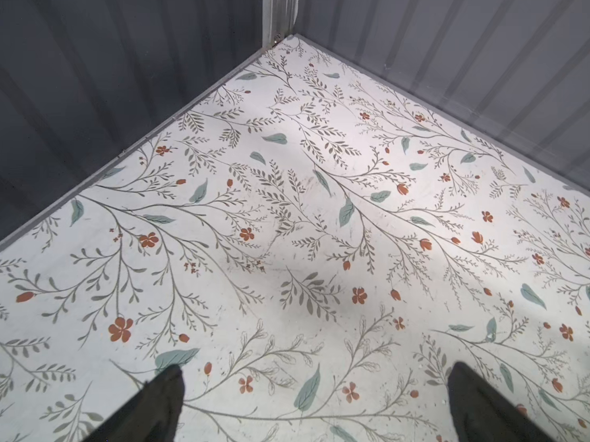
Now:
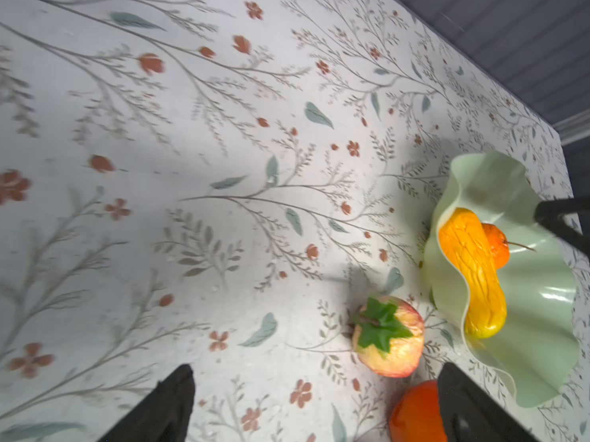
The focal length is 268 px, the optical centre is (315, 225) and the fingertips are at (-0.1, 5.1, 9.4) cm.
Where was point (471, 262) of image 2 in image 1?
out of view
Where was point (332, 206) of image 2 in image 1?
[543, 378]
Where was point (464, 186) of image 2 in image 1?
out of view
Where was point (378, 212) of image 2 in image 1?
out of view
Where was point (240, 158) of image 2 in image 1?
[469, 313]
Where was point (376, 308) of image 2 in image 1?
out of view
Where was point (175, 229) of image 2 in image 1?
[425, 348]
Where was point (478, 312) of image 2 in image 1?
out of view
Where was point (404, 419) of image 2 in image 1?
out of view
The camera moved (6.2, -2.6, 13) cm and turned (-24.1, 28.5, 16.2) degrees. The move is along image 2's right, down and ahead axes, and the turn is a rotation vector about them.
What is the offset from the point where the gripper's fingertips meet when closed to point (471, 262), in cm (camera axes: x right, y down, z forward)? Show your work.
Same point in image 1: out of view, so can't triangulate
Depth ≈ 25.5 cm
Right of the camera ≈ 14.9 cm
Down from the camera ≈ 3.3 cm
From the fingertips = (right, down, depth) − fingertips = (14.9, 3.3, 25.5) − (-0.1, 5.1, 9.4) = (15.0, -1.8, 16.1) cm
Would the fingertips close on that exact spot? no
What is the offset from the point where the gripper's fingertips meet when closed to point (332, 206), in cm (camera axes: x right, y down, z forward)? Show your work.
Same point in image 1: (543, 378)
Lens distortion: small
Corrected for the turn = (543, 378) rotated by (24.1, -28.5, -16.2) degrees = (372, 201)
Parallax in x = 372 − 332 = 40 px
Pixels from centre = 372 − 315 = 57 px
Depth = (focal length × move right − pixels from centre × move ahead) ÷ parallax = (268 × 6.2 − 57 × 13) ÷ 40 = (1661.6 − 741) ÷ 40 = 920.6 ÷ 40 = 23.0 cm
Right of the camera = (x − centre x) × depth ÷ focal length = (332 − 315) × 23.0 ÷ 268 = 1.5 cm
Down from the camera = (y − centre y) × depth ÷ focal length = (206 − 225) × 23.0 ÷ 268 = -1.6 cm
From the fingertips = (right, down, depth) − fingertips = (1.5, -1.6, 23.0) − (-0.1, 5.1, 9.4) = (1.6, -6.7, 13.6) cm
Would the fingertips close on that exact spot? no
